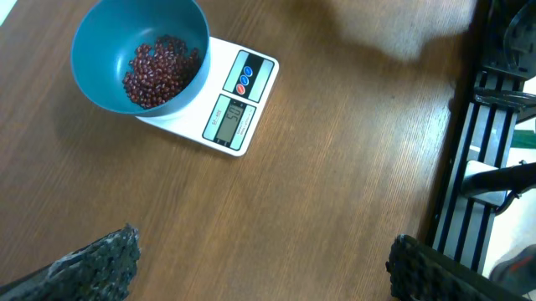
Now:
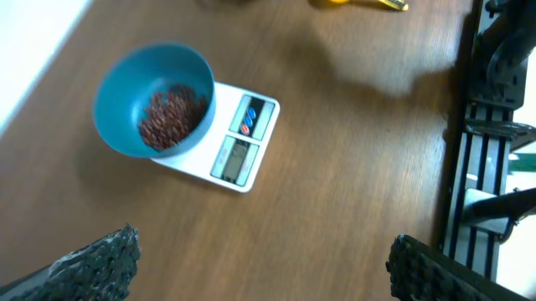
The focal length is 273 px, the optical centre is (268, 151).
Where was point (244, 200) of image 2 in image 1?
[237, 164]
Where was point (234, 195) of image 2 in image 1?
[227, 158]
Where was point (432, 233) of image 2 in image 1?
[429, 203]
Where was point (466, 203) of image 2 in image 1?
[467, 175]
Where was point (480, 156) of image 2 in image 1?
[485, 128]
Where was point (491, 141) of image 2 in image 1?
[498, 112]
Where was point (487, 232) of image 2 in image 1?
[484, 204]
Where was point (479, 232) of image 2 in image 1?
[476, 204]
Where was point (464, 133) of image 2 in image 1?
[471, 103]
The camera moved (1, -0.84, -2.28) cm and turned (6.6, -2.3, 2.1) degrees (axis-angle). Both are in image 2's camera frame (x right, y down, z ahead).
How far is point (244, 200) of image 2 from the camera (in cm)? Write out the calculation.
Same point in image 1: (237, 164)
Lens distortion: small
With the camera's turn undone = (237, 164) rotated by (-6.6, 2.3, -2.1) degrees = (249, 197)
Shift in x = 249 - 244 = 5 px, too small to triangulate
Estimated depth: about 40.1 cm
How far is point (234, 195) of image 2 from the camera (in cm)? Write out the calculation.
Same point in image 1: (227, 158)
Lens distortion: small
With the camera's turn undone = (227, 158) rotated by (-6.6, 2.3, -2.1) degrees = (239, 191)
Shift in x = 239 - 234 = 5 px, too small to triangulate
Estimated depth: about 40.5 cm
